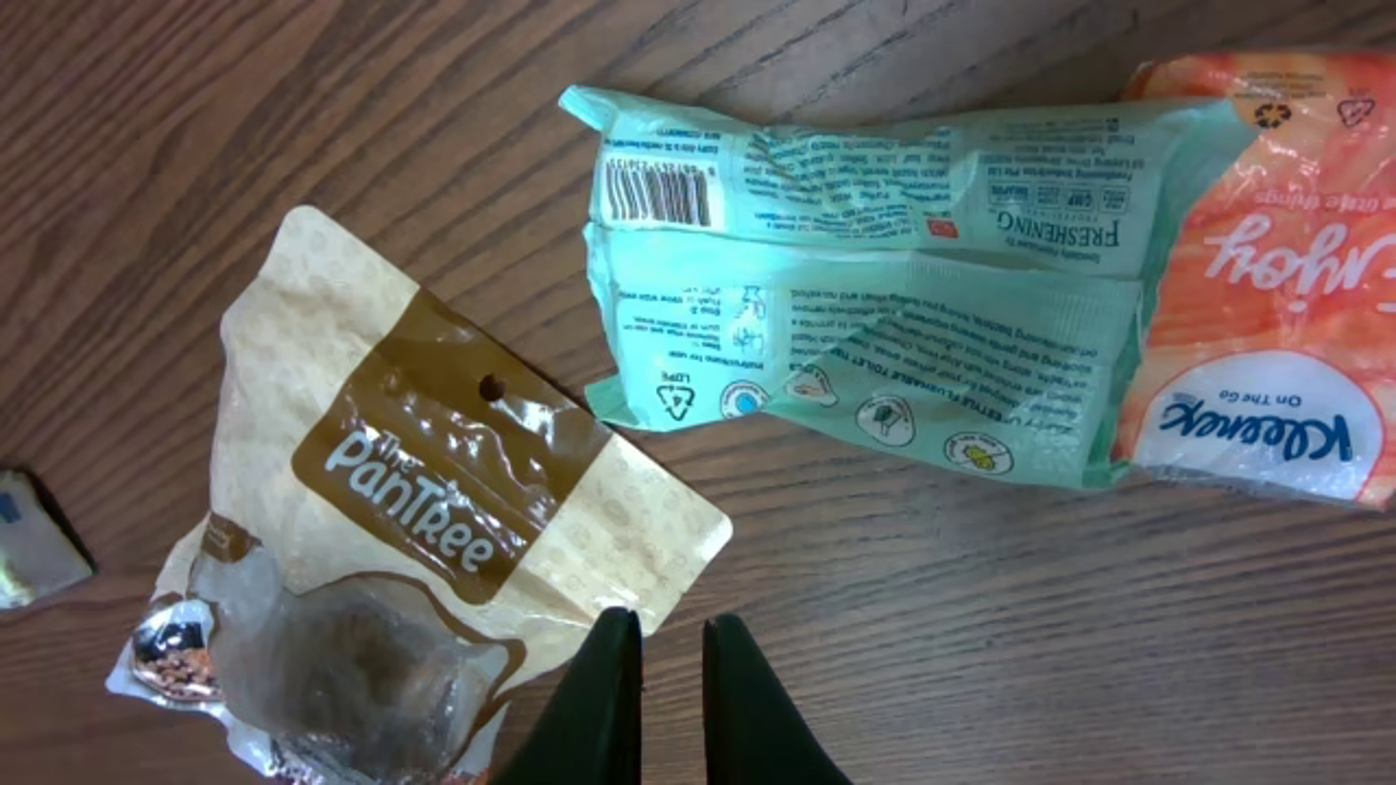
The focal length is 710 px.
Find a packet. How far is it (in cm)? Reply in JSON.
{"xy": [1261, 393], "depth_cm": 12.5}
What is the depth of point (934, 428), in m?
0.138
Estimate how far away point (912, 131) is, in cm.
12.9
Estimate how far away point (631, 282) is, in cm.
15.8
